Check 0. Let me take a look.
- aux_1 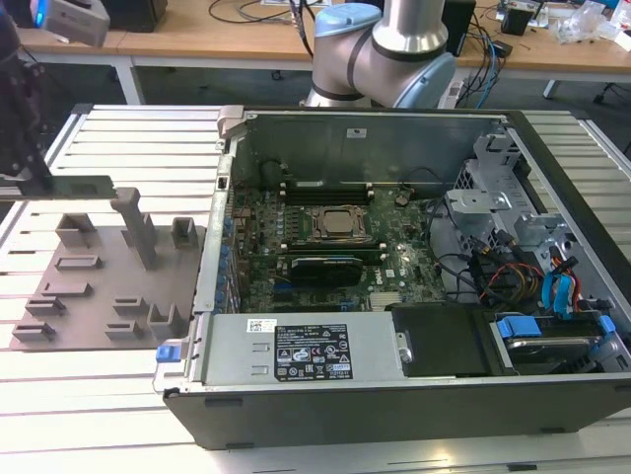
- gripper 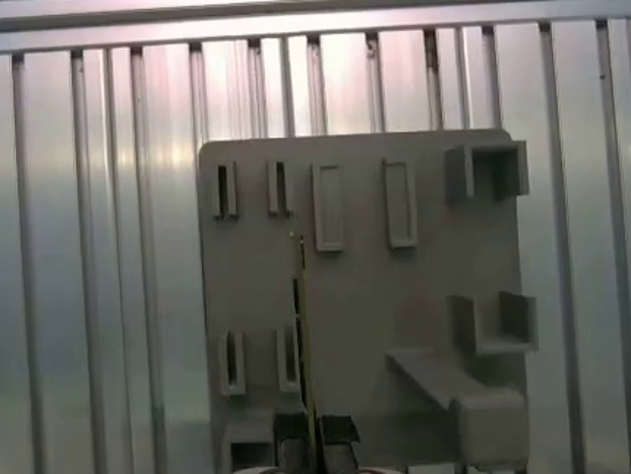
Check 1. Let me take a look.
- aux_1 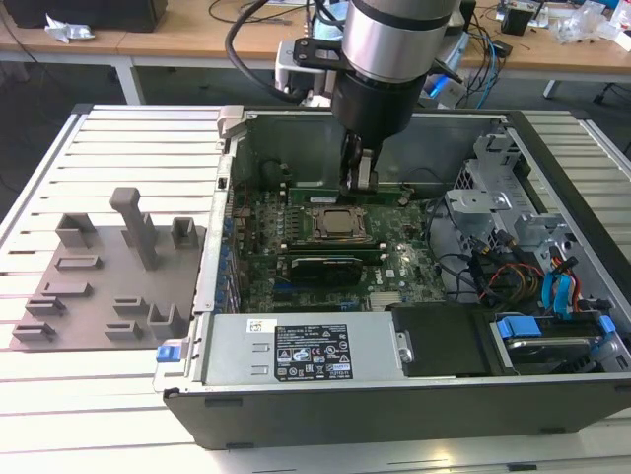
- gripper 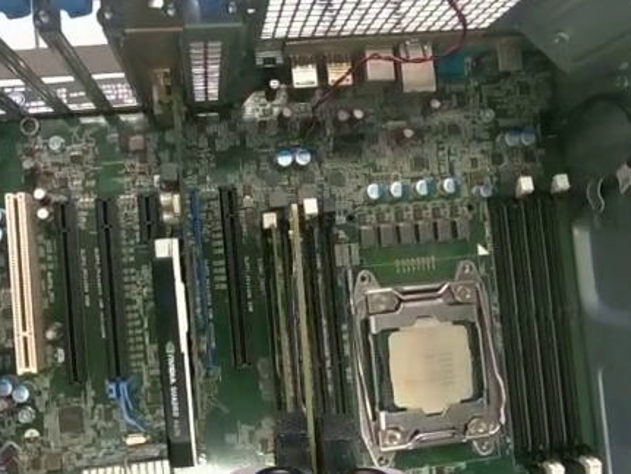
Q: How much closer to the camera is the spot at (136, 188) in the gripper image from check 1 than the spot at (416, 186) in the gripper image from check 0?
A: 95 millimetres
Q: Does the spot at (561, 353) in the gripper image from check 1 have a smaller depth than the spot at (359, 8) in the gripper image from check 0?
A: yes
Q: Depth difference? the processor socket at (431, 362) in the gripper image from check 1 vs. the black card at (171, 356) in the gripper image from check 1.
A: 83 millimetres
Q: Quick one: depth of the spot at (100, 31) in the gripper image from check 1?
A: 189 millimetres
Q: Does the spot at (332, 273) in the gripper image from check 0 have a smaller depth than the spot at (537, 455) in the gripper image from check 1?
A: no
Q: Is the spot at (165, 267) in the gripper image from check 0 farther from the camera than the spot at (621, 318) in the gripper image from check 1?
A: yes
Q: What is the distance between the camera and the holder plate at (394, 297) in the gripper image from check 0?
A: 383 millimetres
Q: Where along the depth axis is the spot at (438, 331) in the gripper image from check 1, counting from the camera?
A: 307 millimetres
